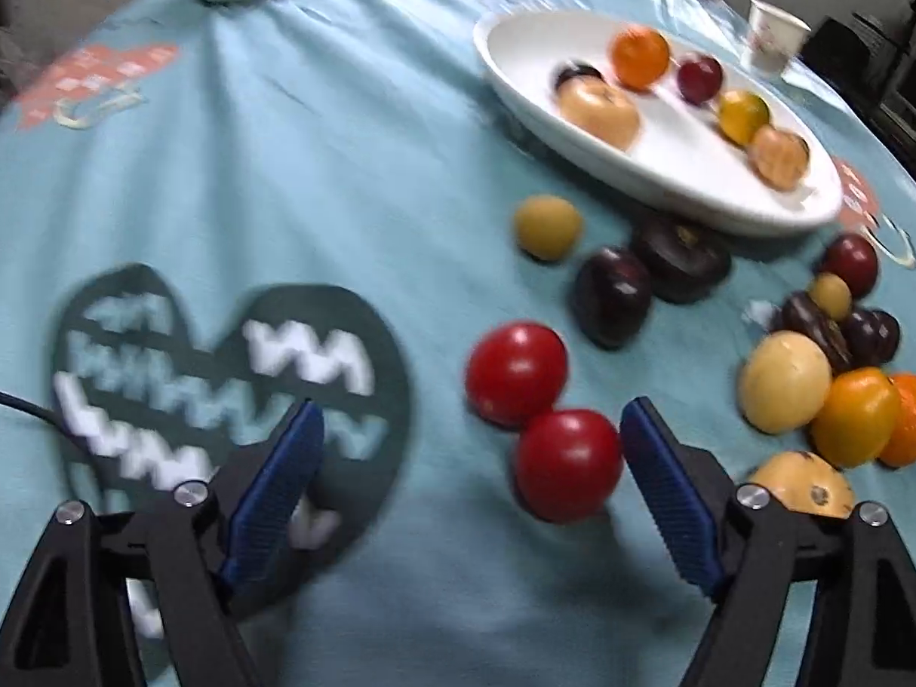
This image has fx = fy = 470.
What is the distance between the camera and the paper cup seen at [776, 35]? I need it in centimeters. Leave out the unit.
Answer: 37.4
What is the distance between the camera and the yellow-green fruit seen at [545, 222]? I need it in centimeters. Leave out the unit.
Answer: 17.9
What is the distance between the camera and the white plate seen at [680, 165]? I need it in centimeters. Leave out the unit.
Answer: 24.4
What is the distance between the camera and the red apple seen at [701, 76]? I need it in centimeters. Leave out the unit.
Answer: 28.7
